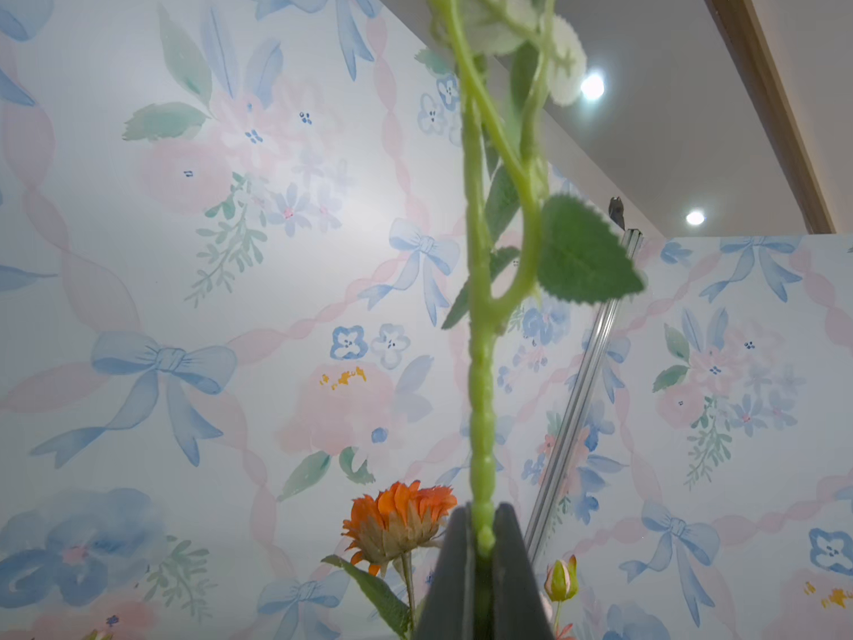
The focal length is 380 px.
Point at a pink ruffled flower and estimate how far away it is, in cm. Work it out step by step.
Location: (184, 170)
Edges: (181, 213), (191, 140)
Span in the image = sqrt((191 - 181)**2 + (213 - 140)**2) = 74 px
True span ~ 8.6 cm
Distance from the camera = focal length * true span / span in the image = 380 * 8.6 / 74 = 44.2 cm
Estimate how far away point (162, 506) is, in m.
0.500
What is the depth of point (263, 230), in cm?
53.2
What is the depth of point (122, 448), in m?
0.469
